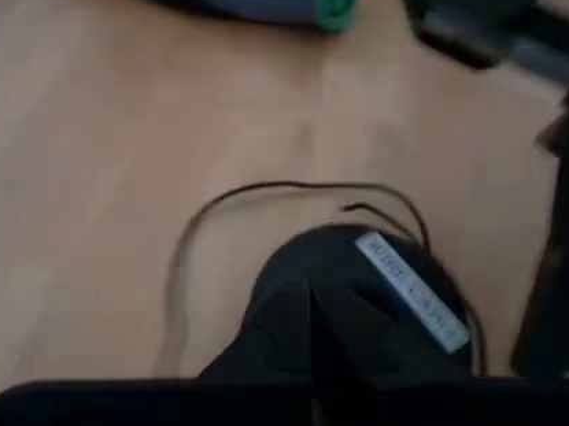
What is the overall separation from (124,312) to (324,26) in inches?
7.23

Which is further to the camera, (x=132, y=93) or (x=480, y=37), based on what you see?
(x=132, y=93)

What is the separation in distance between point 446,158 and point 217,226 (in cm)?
12.0

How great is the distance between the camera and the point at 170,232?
0.18 m

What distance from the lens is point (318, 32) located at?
0.859 ft

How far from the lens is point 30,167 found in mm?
185

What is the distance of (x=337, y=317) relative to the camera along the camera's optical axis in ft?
0.26

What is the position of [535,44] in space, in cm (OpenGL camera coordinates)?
(7.3, 4.9, -13.1)

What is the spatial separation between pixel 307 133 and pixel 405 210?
59mm

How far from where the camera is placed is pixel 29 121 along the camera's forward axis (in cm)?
19.8

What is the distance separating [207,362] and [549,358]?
0.11 meters

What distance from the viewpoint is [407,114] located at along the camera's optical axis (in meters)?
0.24

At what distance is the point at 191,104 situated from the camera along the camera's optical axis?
21.7 cm

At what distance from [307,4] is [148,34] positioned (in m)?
0.09

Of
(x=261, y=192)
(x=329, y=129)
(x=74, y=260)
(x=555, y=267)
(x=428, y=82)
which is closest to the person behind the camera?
(x=555, y=267)

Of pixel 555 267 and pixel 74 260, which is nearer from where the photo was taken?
pixel 555 267

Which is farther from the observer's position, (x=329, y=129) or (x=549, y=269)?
(x=329, y=129)

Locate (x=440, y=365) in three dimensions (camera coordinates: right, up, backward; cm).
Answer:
(2.2, -2.1, -6.2)

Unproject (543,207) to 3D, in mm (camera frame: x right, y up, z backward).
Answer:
(124, 3, -216)

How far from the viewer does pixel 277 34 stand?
0.836ft

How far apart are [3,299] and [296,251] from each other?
107 millimetres

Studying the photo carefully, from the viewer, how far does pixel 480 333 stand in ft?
0.58

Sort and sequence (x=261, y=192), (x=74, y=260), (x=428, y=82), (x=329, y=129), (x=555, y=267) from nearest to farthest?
(x=555, y=267) → (x=74, y=260) → (x=261, y=192) → (x=329, y=129) → (x=428, y=82)
